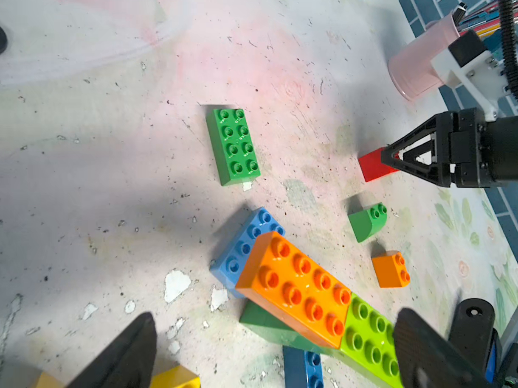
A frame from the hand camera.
When painting this scene from back to front, would the tall dark green lego brick at (261, 322) be painted after the orange brick at (388, 265)? Answer: yes
Counting objects from the left edge of the photo, would the orange brick at (388, 265) be counted before the tall dark green lego brick at (261, 322)? Answer: no
In a horizontally flipped copy of this photo, which side would the tall dark green lego brick at (261, 322) be on compared with the orange brick at (388, 265), left or right? Answer: right
If a ripple spread out evenly in all directions from the camera, which object would it pass first, the tall dark green lego brick at (261, 322) or the orange brick at (388, 265)? Answer: the tall dark green lego brick
